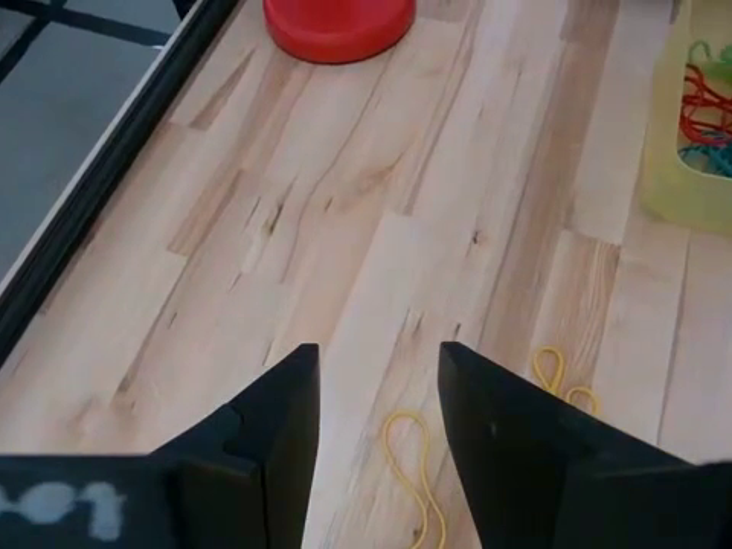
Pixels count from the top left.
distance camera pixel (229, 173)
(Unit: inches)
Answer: ~16.5 in
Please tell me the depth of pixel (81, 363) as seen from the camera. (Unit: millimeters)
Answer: ~354 mm
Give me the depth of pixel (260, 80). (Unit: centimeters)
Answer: ~46.0 cm
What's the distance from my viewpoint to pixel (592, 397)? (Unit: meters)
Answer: ~0.332 m
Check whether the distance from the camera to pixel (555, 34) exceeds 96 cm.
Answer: no
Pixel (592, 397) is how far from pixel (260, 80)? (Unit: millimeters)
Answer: ~385 mm
